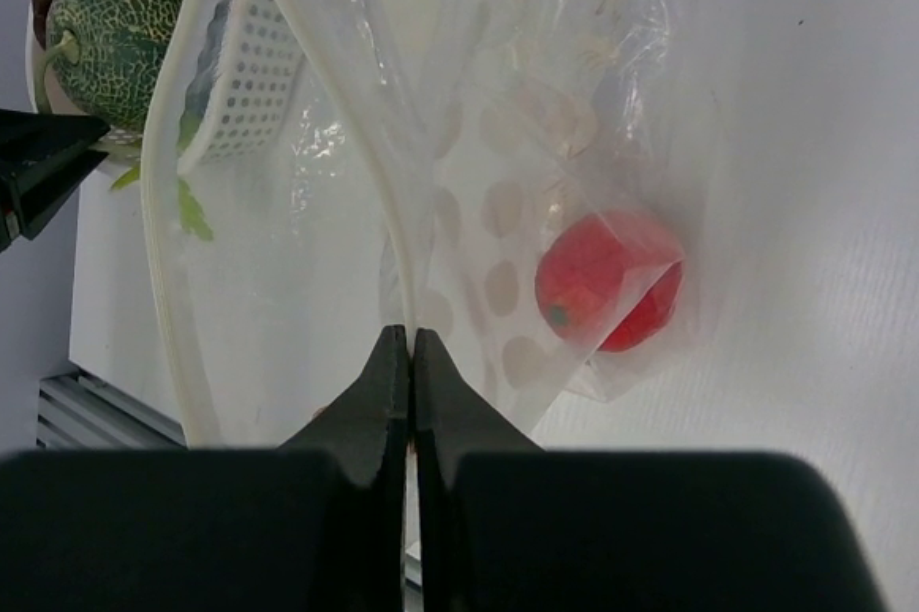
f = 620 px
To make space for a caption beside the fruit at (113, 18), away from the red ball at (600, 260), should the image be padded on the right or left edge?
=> Left.
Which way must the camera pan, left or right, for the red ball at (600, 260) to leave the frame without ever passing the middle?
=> Left.
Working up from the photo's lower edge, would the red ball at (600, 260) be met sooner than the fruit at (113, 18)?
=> Yes.
